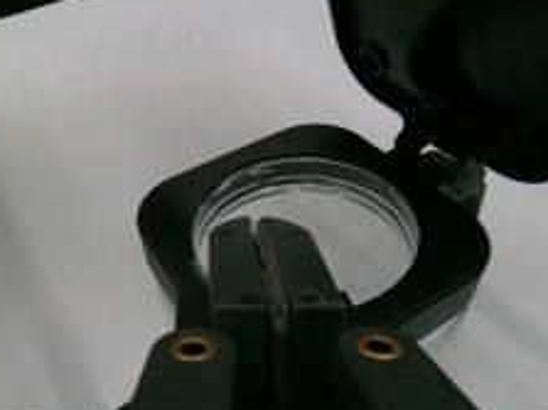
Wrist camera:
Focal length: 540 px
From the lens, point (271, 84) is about 14 inches away.
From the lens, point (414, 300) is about 5 inches away.
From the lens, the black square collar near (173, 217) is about 6 inches away.
